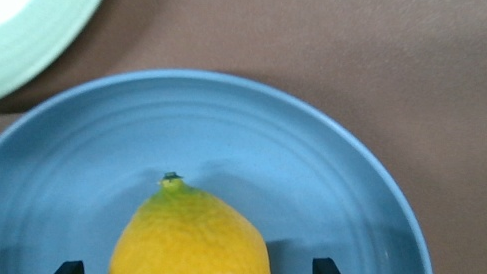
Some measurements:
Could the fingertips reach the blue plate @ (x=303, y=172) by traveling at most 100 mm in a straight line?
Yes.
From what you can see on screen, is the lemon up or down from the blue plate @ (x=303, y=172)?
down
right or left: where does the lemon have to go to get to the blue plate @ (x=303, y=172)?
right
